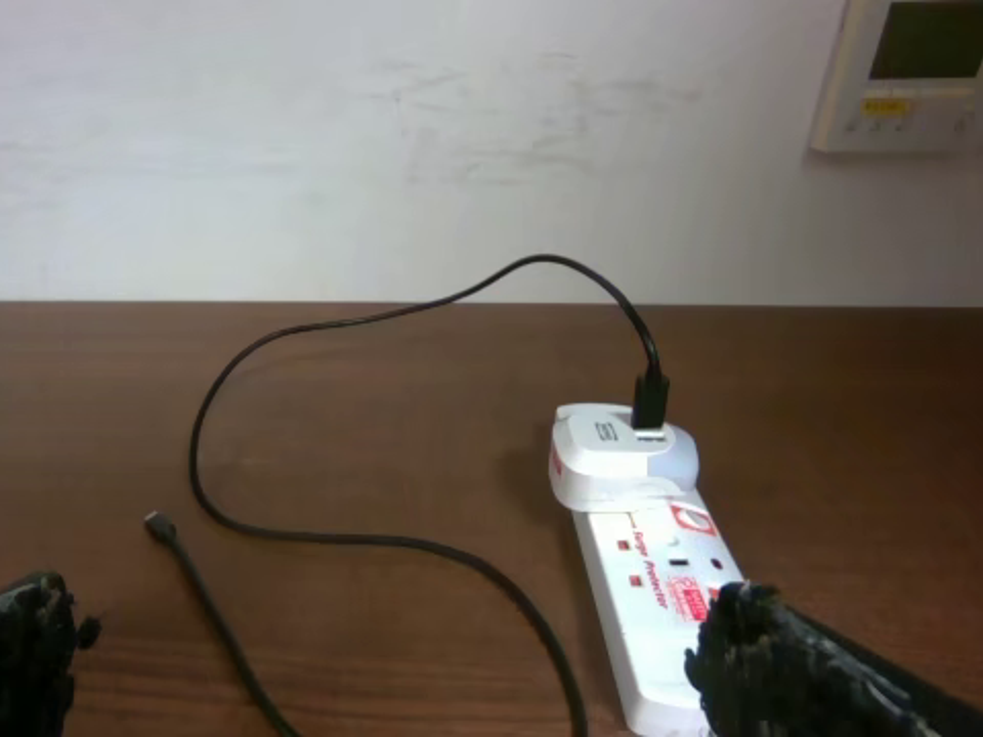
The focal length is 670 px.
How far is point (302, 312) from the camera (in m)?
0.611
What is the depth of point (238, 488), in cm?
39.0
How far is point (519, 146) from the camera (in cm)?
55.5
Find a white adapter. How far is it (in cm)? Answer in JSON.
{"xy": [621, 471], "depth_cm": 31.7}
